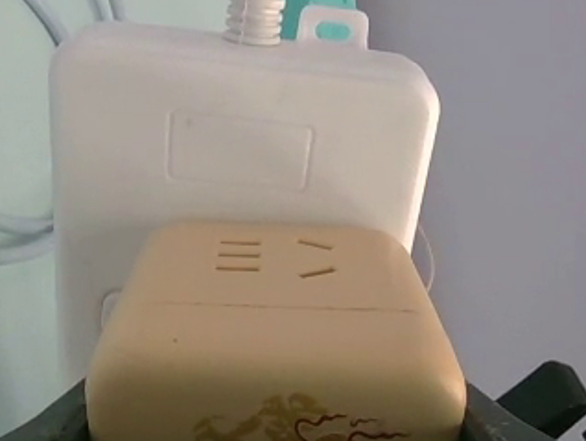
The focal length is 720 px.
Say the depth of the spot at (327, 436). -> 4.2 inches
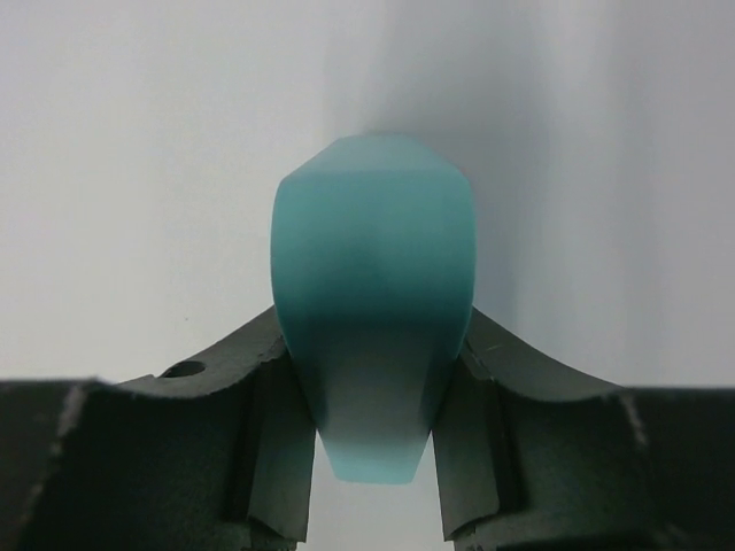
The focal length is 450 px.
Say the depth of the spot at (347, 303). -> 3.1 inches
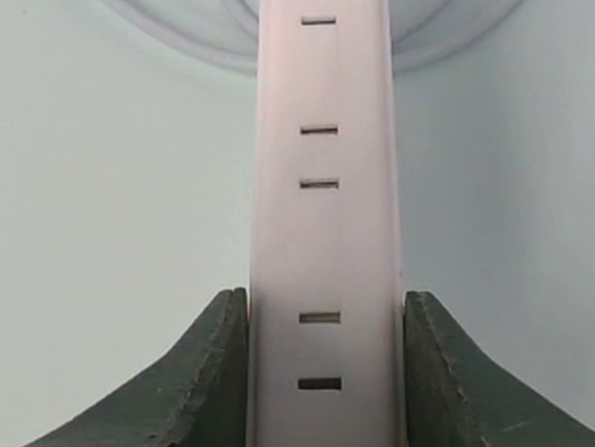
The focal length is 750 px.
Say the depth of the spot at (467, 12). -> 12.7 inches
